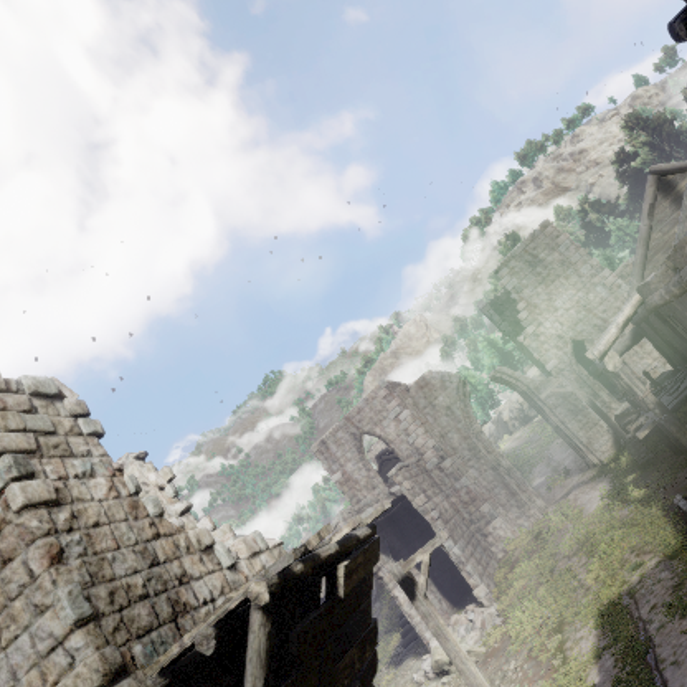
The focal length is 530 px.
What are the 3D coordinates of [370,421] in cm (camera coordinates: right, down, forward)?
(164, 426, 3098)

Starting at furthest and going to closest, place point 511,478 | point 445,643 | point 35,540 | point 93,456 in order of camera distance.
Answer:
point 511,478
point 445,643
point 93,456
point 35,540

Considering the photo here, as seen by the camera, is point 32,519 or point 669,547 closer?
point 32,519

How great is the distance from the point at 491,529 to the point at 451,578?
129 inches

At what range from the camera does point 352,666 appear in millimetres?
9835

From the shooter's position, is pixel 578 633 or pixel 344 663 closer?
pixel 344 663

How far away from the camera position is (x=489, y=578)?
2443 cm

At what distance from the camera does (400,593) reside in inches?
966

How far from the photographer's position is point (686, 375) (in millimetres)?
18202

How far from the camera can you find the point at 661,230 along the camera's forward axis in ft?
66.7

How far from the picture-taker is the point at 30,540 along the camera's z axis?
7341 millimetres

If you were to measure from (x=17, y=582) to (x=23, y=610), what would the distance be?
35 cm

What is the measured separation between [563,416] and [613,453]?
2.77 m

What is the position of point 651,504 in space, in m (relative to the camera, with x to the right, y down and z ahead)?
(10.46, 5.31, 18.35)

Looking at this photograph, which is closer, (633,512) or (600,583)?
(600,583)

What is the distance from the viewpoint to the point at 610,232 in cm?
7023

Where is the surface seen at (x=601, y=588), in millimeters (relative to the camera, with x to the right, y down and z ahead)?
(7603, 7031, 16203)

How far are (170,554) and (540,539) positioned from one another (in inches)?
798

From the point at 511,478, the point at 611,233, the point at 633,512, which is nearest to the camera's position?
the point at 633,512

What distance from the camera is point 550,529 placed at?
77.0 ft

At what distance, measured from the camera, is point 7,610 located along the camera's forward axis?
7.26m

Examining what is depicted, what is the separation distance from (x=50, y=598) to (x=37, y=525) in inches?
36.4

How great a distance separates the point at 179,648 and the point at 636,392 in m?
14.6
